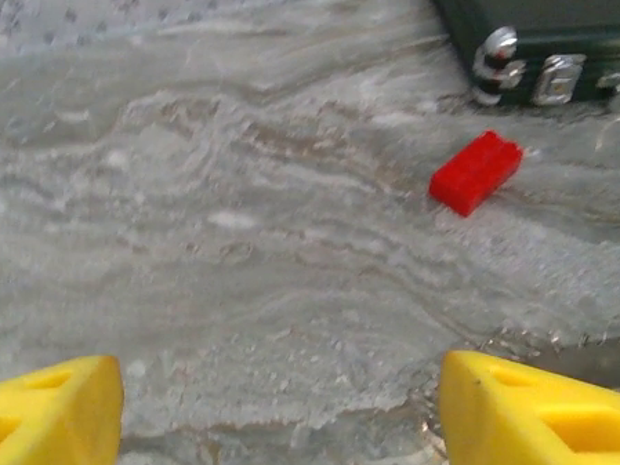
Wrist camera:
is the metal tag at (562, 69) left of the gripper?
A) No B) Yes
A

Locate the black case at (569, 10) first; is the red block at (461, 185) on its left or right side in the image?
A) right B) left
B

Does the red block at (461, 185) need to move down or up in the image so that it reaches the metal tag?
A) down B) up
B

